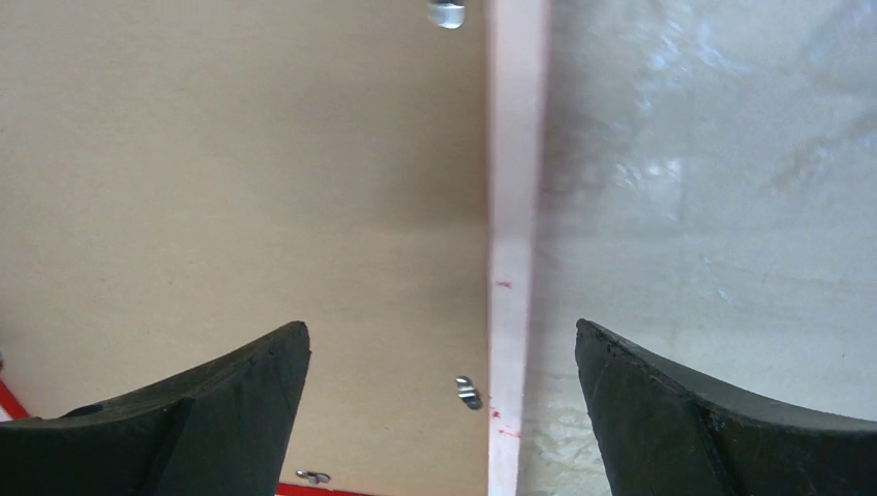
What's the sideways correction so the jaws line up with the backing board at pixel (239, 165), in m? 0.08 meters left
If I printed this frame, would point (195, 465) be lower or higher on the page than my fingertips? lower
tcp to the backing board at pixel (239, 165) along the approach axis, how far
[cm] roughly 7 centimeters
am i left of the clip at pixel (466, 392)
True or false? true
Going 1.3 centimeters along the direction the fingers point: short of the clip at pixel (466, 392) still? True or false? true
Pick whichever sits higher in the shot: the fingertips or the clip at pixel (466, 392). the fingertips
